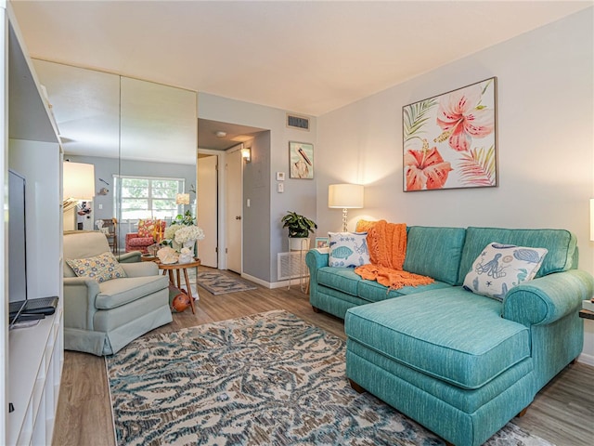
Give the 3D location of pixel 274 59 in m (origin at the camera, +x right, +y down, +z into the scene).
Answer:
(-0.21, -1.47, 2.91)

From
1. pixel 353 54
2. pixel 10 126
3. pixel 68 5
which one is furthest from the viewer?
pixel 353 54

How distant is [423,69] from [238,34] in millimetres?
1770

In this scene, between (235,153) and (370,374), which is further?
(235,153)

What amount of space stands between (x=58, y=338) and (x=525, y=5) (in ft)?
11.6

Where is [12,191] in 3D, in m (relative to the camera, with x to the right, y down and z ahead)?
(-1.22, -0.13, 1.37)

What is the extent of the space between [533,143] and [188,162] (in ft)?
10.8

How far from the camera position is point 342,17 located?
225 cm

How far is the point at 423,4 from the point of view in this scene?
2119 mm

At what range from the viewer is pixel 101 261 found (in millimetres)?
2723

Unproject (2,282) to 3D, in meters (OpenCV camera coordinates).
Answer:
(-0.62, 0.13, 0.68)

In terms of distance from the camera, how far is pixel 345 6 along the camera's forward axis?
7.00 feet

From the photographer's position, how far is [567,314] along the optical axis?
174cm

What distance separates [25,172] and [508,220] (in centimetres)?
327

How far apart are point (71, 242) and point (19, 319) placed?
1.48 metres

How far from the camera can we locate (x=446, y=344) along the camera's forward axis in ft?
4.56

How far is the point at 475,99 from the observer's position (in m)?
2.76

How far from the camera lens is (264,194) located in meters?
4.42

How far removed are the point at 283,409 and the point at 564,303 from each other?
154 cm

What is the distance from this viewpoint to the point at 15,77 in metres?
0.96

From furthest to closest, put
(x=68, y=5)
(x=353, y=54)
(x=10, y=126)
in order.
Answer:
(x=353, y=54) > (x=68, y=5) > (x=10, y=126)

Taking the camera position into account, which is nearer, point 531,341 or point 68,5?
point 531,341

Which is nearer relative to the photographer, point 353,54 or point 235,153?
point 353,54
